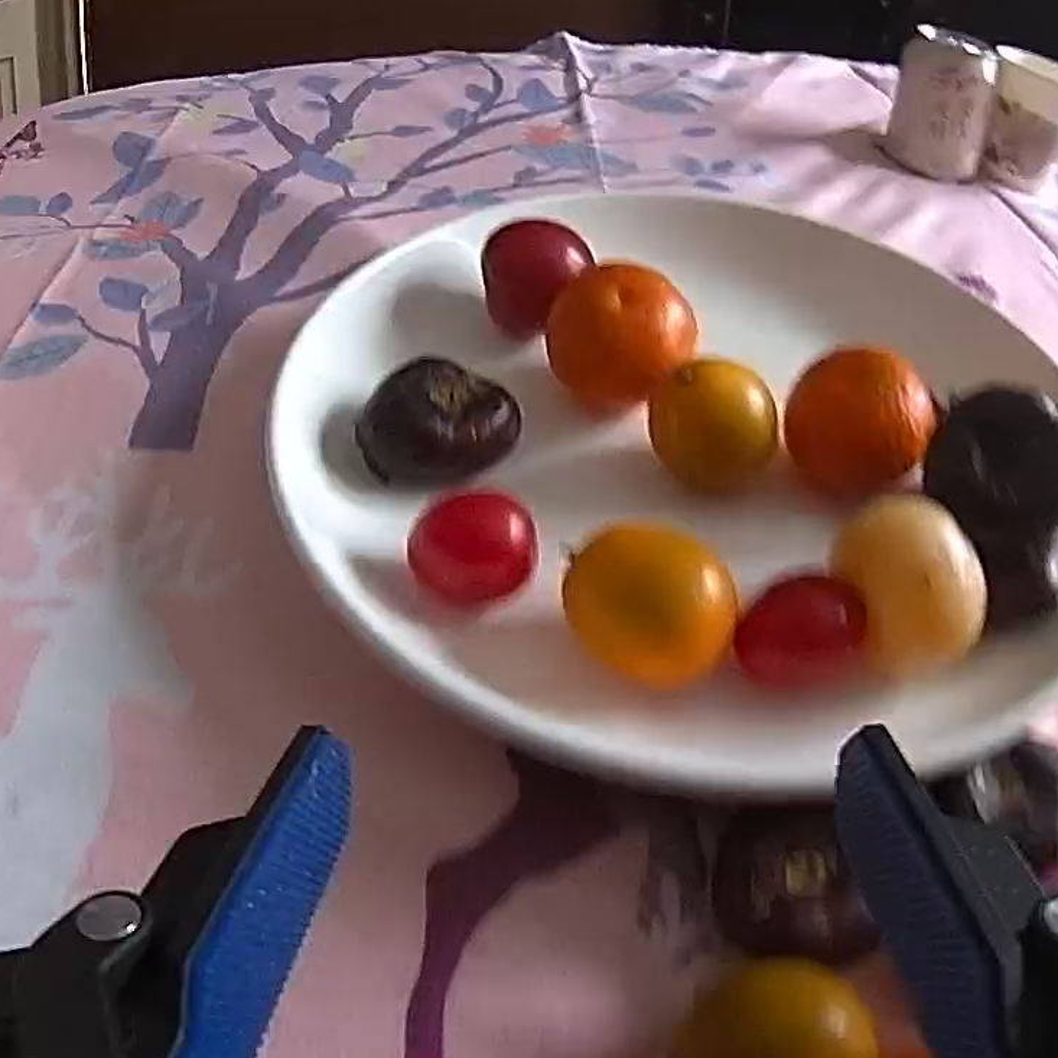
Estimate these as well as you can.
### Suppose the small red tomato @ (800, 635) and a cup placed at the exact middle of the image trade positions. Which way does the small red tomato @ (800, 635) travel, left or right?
left

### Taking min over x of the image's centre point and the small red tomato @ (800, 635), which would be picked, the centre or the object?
the centre

